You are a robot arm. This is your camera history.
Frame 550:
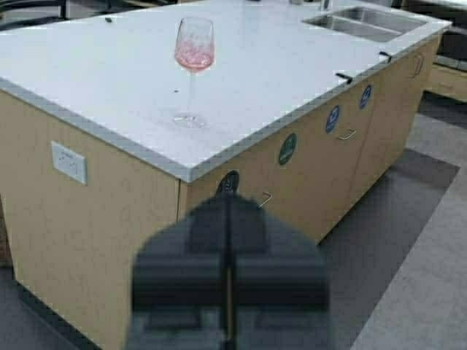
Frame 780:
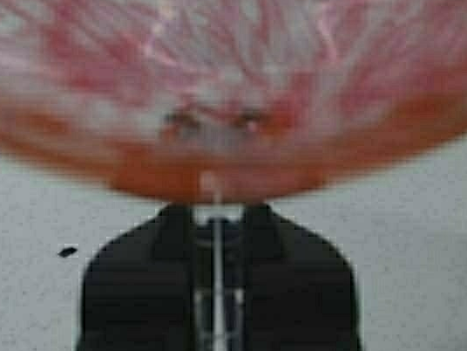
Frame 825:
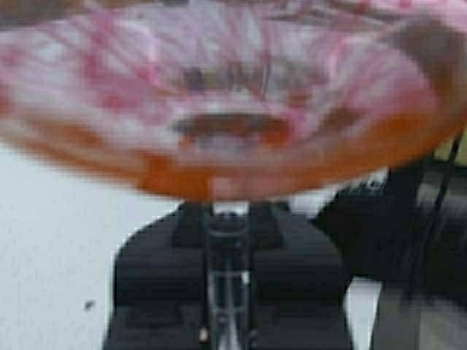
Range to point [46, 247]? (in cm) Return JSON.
{"result_cm": 54}
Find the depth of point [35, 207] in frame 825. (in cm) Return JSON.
{"result_cm": 61}
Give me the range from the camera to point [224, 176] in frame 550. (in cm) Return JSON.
{"result_cm": 105}
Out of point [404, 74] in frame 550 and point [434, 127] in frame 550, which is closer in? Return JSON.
{"result": "point [404, 74] in frame 550"}
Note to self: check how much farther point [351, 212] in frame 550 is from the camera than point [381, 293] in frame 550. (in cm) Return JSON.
{"result_cm": 46}
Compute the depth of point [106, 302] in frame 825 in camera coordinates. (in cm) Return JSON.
{"result_cm": 47}
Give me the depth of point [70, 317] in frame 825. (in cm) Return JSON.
{"result_cm": 45}
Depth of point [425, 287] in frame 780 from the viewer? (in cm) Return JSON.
{"result_cm": 29}
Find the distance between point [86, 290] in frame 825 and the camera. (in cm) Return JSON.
{"result_cm": 48}
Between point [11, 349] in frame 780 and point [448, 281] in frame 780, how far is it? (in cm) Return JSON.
{"result_cm": 21}
